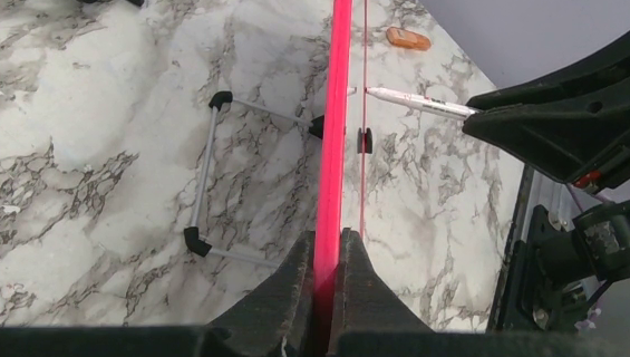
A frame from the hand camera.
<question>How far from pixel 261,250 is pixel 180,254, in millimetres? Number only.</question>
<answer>68</answer>
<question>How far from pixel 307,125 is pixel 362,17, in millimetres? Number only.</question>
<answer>234</answer>
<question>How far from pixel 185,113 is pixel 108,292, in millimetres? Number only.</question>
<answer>164</answer>
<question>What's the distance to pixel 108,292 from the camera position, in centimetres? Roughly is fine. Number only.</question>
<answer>33</answer>
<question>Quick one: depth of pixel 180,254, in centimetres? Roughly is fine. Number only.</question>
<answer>36</answer>
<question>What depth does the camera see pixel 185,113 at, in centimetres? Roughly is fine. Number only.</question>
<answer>42</answer>
